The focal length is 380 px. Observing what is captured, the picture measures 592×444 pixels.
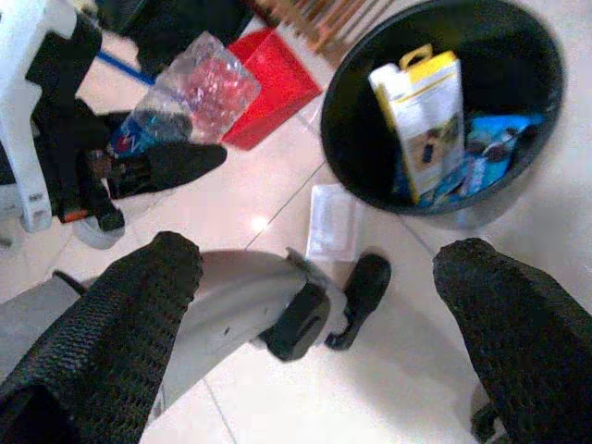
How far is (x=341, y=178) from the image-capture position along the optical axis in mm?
453

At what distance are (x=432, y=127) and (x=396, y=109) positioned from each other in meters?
0.06

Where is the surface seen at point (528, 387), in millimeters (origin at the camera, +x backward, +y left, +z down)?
(-67, -43, 31)

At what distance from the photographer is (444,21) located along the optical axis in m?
0.43

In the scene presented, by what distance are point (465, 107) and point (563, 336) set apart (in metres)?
0.57

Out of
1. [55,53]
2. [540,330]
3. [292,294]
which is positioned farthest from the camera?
[292,294]

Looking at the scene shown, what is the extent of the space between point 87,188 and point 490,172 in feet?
1.60

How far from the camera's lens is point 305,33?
0.67 metres

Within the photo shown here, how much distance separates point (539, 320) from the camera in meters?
0.07

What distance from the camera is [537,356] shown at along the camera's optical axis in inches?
2.59

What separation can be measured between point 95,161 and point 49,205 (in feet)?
0.12

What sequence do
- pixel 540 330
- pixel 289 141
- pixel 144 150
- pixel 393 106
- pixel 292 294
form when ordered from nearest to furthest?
pixel 540 330
pixel 144 150
pixel 292 294
pixel 393 106
pixel 289 141

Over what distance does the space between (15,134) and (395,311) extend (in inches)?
23.42

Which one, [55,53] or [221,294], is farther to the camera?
[221,294]

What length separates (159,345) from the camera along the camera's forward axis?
75mm

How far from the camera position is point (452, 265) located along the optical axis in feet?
0.31

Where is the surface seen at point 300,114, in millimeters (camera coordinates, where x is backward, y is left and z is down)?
(-784, -15, -219)

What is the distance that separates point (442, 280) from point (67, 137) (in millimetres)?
179

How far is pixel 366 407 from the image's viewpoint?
0.62 m

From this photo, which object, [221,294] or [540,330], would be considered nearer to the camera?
[540,330]

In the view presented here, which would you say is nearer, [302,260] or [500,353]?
[500,353]

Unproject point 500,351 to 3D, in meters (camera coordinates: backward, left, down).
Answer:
(-0.075, -0.043, 0.027)

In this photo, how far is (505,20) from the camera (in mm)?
392
